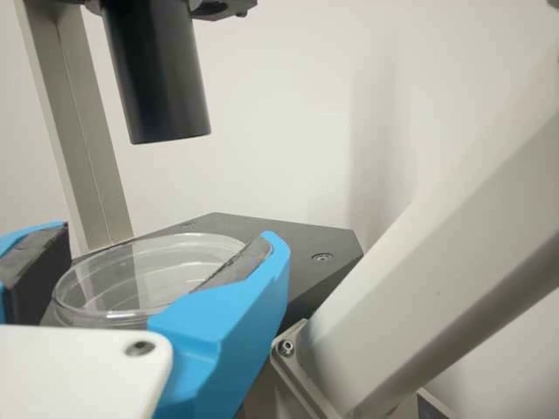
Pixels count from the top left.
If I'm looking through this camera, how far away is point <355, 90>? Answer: 357 mm
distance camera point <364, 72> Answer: 345 mm
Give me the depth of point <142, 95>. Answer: 192 mm
